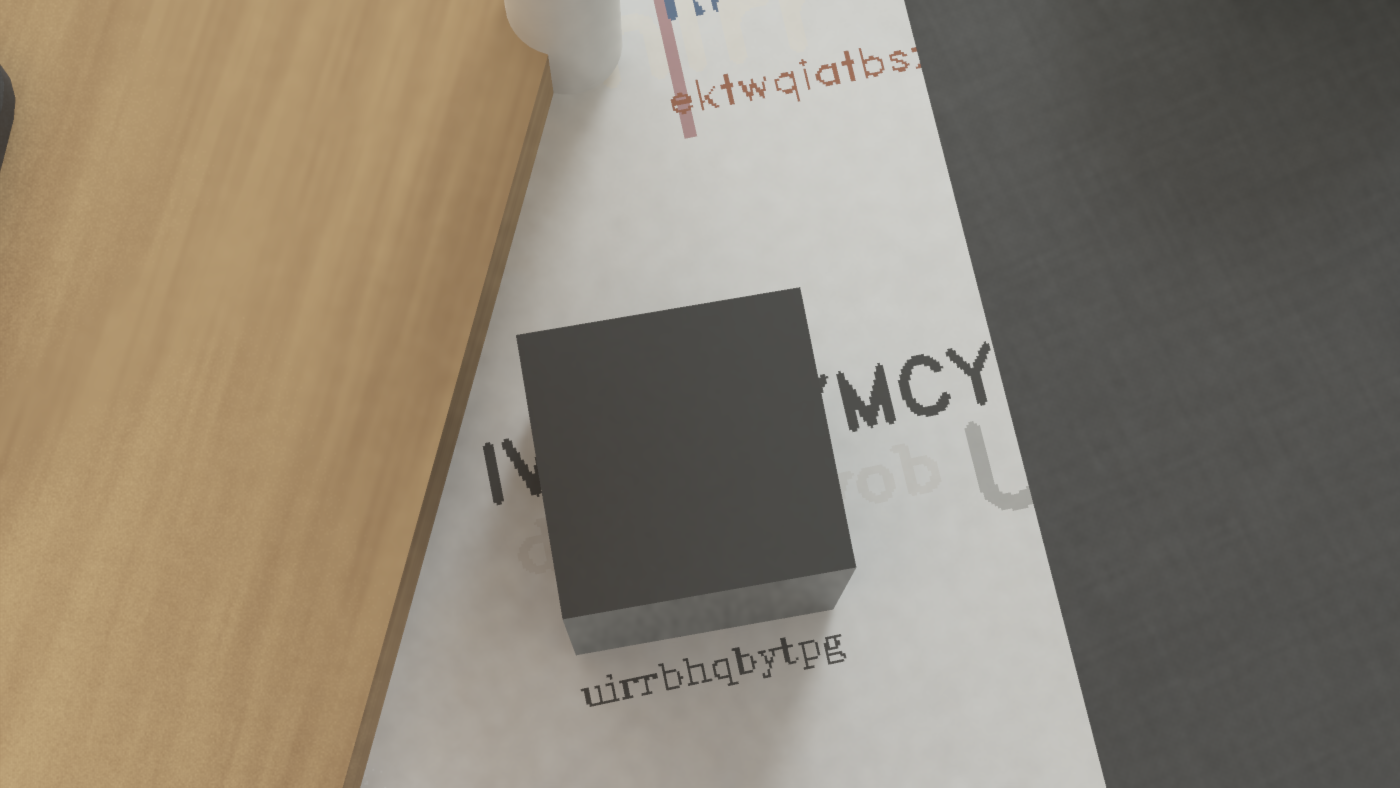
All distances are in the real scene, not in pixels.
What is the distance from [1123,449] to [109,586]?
141 mm

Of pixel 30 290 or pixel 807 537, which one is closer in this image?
pixel 807 537

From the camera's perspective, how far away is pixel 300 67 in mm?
288

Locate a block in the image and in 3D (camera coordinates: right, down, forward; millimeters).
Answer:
(686,470), at (-2, 9, 252)

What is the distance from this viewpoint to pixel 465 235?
0.926 feet

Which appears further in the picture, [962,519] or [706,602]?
[962,519]

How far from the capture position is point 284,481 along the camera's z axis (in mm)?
273

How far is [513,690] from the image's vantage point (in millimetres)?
281

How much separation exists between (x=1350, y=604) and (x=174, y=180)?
0.175 meters

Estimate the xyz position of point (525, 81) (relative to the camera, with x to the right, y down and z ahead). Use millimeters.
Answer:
(-25, -44, 288)

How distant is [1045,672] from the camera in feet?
0.928

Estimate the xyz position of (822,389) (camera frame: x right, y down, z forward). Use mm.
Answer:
(18, -1, 292)

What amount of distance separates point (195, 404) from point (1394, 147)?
178 mm

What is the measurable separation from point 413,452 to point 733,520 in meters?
0.050

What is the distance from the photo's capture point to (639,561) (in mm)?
249

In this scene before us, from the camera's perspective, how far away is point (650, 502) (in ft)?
0.823

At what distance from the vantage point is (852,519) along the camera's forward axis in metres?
0.288
